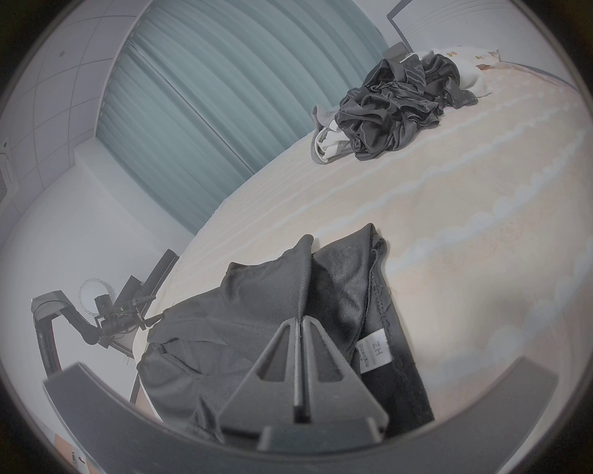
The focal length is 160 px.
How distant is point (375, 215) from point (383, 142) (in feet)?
0.476

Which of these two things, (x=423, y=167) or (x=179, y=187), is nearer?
(x=423, y=167)

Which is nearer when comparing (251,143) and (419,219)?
(419,219)

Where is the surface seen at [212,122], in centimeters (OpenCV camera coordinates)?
(-81.7, -112.7, 124.0)

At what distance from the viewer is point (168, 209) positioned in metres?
2.008

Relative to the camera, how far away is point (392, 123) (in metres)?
0.200

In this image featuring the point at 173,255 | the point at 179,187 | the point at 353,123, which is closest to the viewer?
the point at 353,123

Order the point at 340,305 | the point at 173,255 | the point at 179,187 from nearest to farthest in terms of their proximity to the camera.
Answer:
1. the point at 340,305
2. the point at 179,187
3. the point at 173,255

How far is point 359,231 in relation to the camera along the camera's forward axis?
12.9cm

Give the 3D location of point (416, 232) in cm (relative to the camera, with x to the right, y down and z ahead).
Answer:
(9.7, -0.4, 11.0)

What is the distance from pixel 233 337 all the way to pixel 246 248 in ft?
0.593

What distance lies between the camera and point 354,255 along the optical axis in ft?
0.393

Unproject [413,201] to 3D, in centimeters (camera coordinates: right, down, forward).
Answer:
(11.2, -3.4, 13.1)

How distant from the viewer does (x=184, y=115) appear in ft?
3.816

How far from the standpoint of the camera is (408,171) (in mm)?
159

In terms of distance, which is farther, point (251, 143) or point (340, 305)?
point (251, 143)

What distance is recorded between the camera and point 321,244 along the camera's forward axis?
177 millimetres

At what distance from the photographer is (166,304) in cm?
49.7

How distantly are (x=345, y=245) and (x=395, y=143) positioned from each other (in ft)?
0.641

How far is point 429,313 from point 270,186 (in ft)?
1.675

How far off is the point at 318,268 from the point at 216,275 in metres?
0.271

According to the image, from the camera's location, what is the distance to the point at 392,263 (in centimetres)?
11.1

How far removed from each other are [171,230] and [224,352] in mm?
2682
